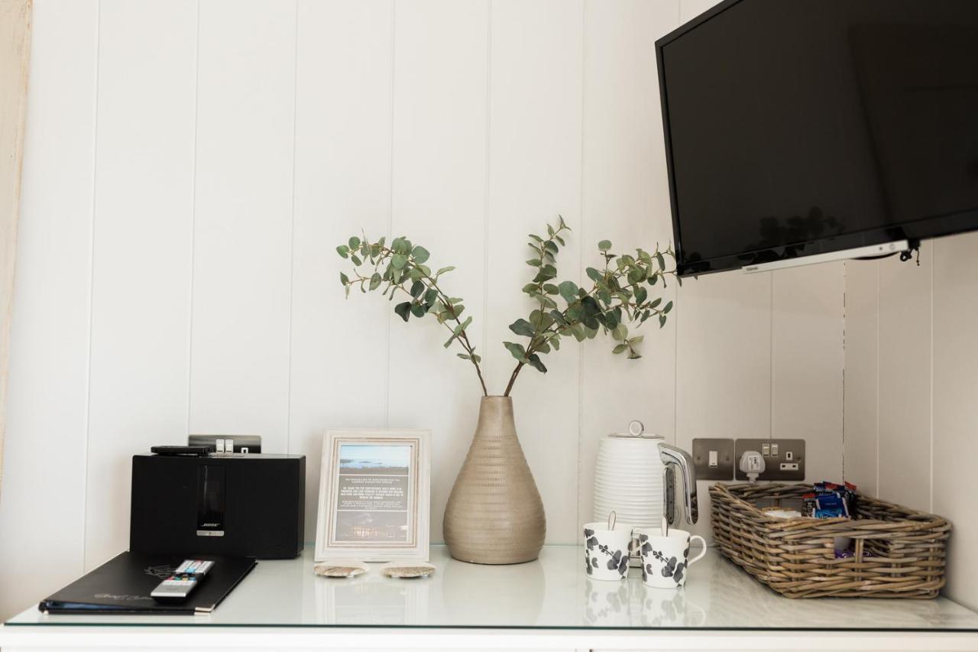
Question: Say whether the wicker basket is located less than 3 metres from the camera that shot this. (yes/no)
Answer: yes

Question: Give me the range from the camera to the framed printed card. [m] Just the number.
Answer: 2.15

Question: Let me know the depth of the tall beige vase at (494, 494). [m] Just the number.
Answer: 2.12

Question: Estimate the camera's range to point (413, 529). [m] Just the number.
Answer: 2.13

